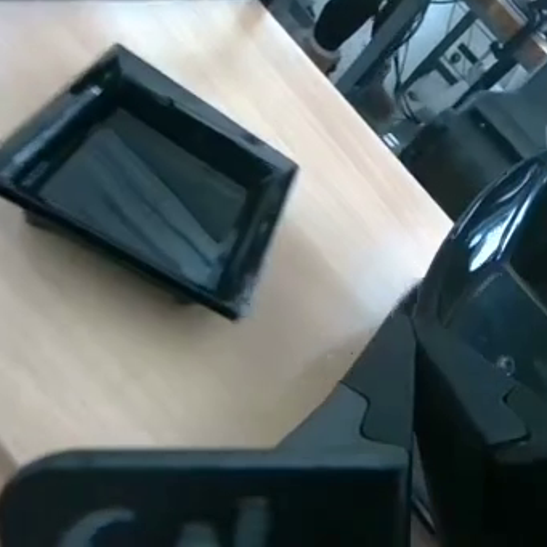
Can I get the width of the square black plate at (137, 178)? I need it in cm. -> 6.4 centimetres
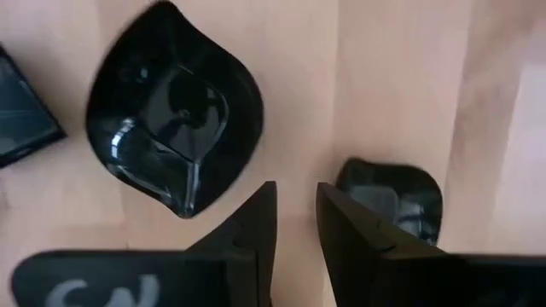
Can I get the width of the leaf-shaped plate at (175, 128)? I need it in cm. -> 8.7 centimetres
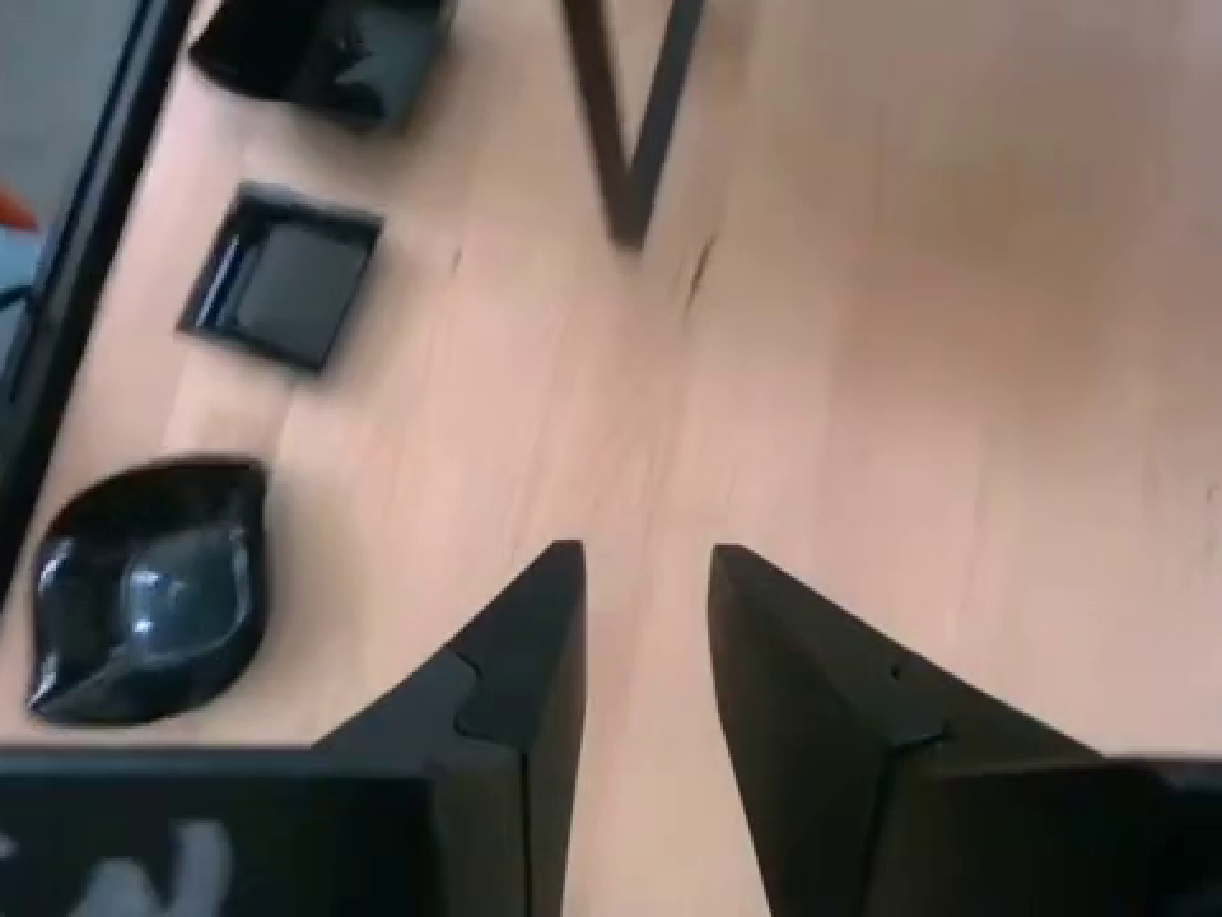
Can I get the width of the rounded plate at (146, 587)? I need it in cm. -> 7.5 centimetres
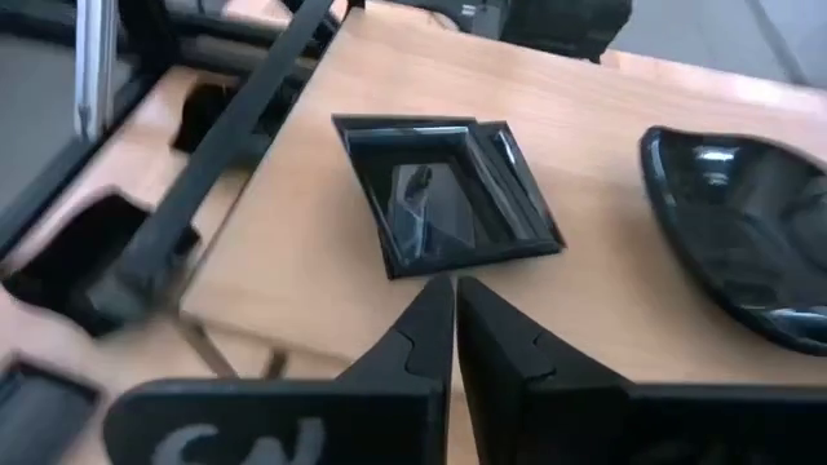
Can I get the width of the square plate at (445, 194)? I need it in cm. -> 6.4 centimetres
